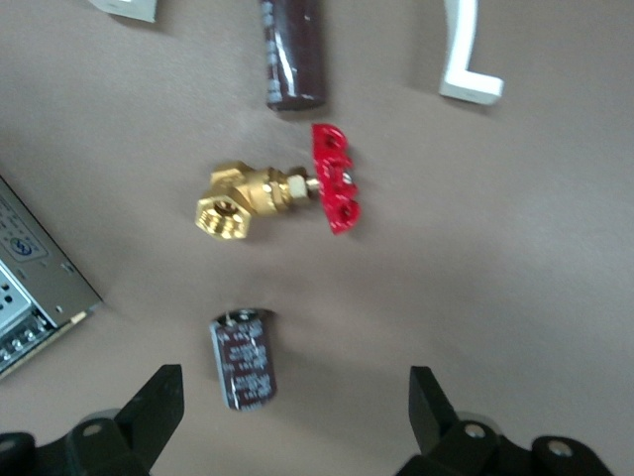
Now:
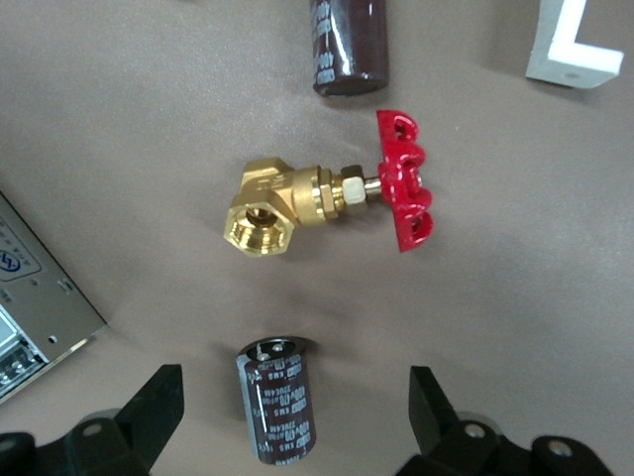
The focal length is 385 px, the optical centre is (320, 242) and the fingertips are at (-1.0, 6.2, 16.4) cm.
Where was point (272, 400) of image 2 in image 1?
[237, 356]
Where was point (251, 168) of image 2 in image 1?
[218, 169]
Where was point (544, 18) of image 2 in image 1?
[448, 49]
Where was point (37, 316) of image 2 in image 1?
[46, 291]
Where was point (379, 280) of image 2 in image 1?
[326, 260]
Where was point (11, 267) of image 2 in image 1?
[24, 251]
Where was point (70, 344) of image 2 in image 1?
[73, 314]
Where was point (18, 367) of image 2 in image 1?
[29, 335]
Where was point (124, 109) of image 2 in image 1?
[115, 122]
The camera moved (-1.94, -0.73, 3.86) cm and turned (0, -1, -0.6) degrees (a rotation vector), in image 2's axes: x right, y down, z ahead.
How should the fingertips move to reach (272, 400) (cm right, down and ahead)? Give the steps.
In image 1: (237, 356)
Lens distortion: small
With the camera's turn undone = (237, 356) rotated by (0, 1, 0.6) degrees = (243, 355)
Parallax in y = 355 - 400 = -45 px
Pixels from centre = 355 - 242 = 113 px
Depth = (focal length * move down - pixels from centre * move ahead) / parallax = (385 * (-0.73) - 113 * 3.86) / (-45) = (-281.05 - 436.18) / (-45) = -717.23 / (-45) = 15.9 cm
Right of the camera = (x - centre x) * depth / focal length = (272 - 320) * 15.9 / 385 = -2.0 cm
Down from the camera = (y - centre y) * depth / focal length = (400 - 242) * 15.9 / 385 = 6.5 cm
From the fingertips = (right, down, depth) - fingertips = (-2.0, 6.5, 15.9) - (-1.0, 6.2, 16.4) = (-1.0, 0.3, -0.5) cm
Would closing now pinch that exact spot? yes
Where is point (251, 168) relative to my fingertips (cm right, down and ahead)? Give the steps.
In image 1: (218, 169)
Lens distortion: small
With the camera's turn undone = (218, 169) rotated by (0, 1, 0.6) degrees = (226, 168)
Parallax in x = 226 - 251 = -25 px
Pixels from centre = 226 - 320 = -94 px
Depth = (focal length * move right - pixels from centre * move ahead) / parallax = (385 * (-1.94) - (-94) * 3.86) / (-25) = (-746.9 - (-362.84)) / (-25) = -384.06 / (-25) = 15.4 cm
Right of the camera = (x - centre x) * depth / focal length = (251 - 320) * 15.4 / 385 = -2.8 cm
Down from the camera = (y - centre y) * depth / focal length = (168 - 242) * 15.4 / 385 = -3.0 cm
From the fingertips = (right, down, depth) - fingertips = (-2.8, -3.0, 15.4) - (-1.0, 6.2, 16.4) = (-1.8, -9.2, -1.0) cm
Would closing now pinch that exact spot? no
